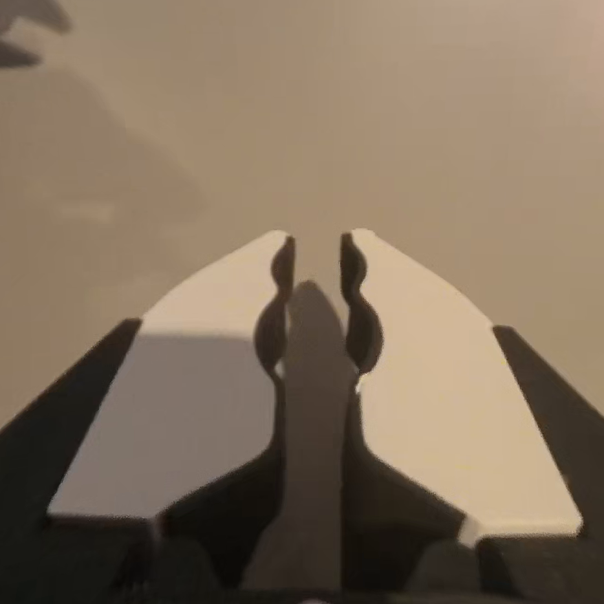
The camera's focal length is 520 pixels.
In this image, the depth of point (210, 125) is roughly 21.9 cm.
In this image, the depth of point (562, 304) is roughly 19.6 cm.
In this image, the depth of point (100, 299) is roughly 19.1 cm.
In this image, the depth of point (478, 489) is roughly 6.8 cm.
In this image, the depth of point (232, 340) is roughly 9.1 cm.
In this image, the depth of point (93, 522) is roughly 6.5 cm.
